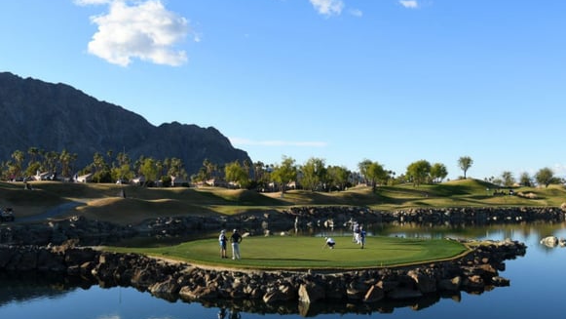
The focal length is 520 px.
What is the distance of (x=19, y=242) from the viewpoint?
52.8m

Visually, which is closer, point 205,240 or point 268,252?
point 268,252

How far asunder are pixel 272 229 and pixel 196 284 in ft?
142

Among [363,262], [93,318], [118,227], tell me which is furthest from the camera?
[118,227]

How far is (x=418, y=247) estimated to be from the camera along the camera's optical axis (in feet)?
136

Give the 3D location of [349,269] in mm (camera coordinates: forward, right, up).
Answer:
(31480, 4070, -6737)

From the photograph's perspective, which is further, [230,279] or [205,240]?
[205,240]

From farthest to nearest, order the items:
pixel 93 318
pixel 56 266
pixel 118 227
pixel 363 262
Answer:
pixel 118 227, pixel 56 266, pixel 363 262, pixel 93 318

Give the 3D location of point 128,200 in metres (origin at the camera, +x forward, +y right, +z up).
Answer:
(78.26, -22.92, -6.09)

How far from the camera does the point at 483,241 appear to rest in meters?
49.6

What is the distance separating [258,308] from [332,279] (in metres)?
4.95

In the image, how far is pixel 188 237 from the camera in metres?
61.6

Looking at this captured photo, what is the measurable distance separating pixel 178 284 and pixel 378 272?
11917 mm

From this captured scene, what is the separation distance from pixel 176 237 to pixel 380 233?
25806 mm

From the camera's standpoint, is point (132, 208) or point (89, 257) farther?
point (132, 208)

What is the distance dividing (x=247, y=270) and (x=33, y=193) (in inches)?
2158

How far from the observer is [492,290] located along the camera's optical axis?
102 feet

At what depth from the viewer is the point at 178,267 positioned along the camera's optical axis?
113 feet

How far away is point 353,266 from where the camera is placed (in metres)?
32.0

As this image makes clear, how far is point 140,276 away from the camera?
3412 centimetres

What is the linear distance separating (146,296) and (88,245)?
958 inches

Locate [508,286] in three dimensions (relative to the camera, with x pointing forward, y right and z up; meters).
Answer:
(32.54, 14.47, -8.15)

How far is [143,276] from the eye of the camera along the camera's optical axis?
34.0m
